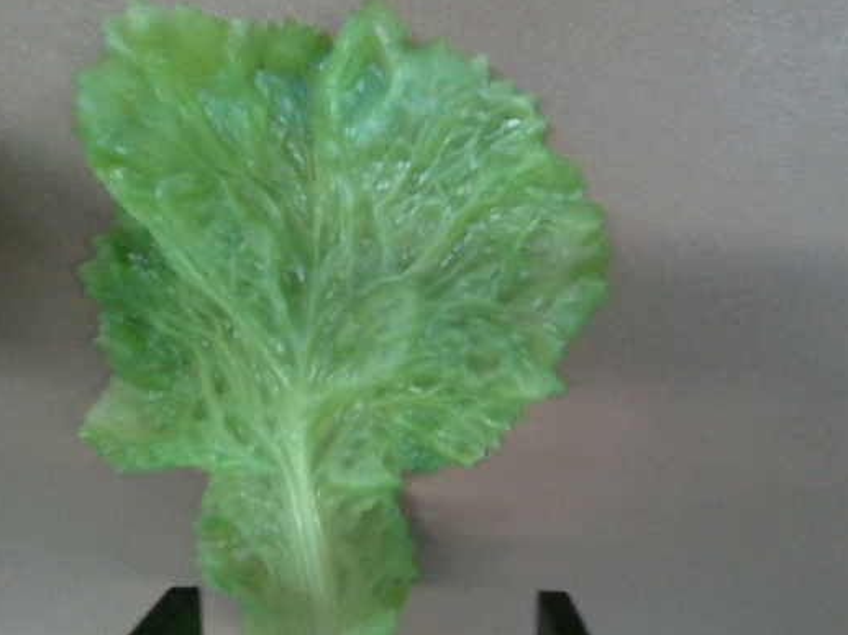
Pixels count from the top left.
the lettuce at 319,396 depth from viewpoint: 138 millimeters
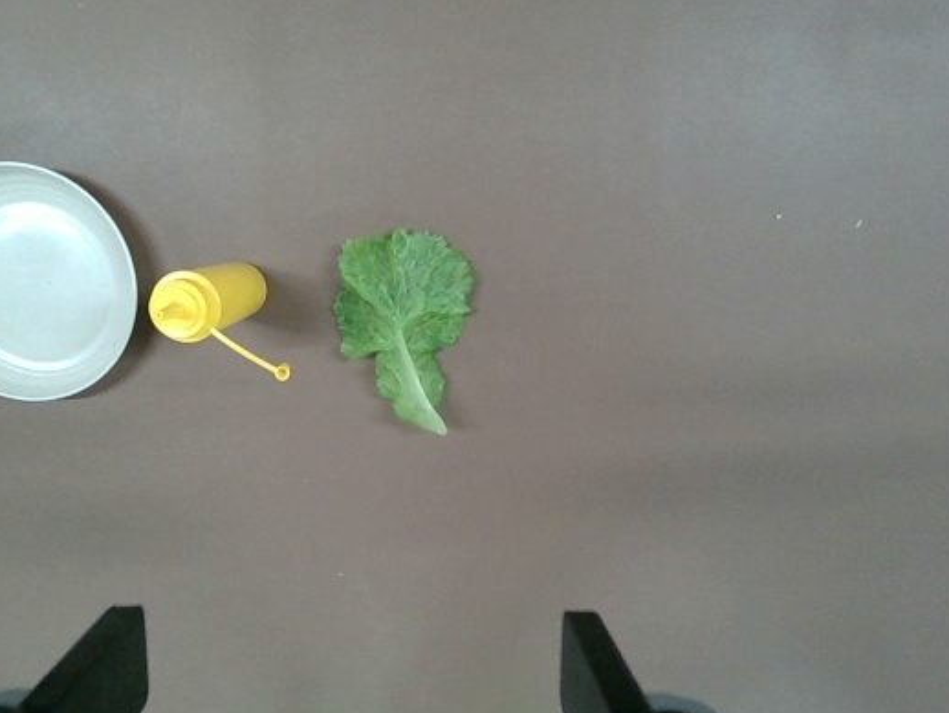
the leaf depth from viewpoint: 580 millimeters
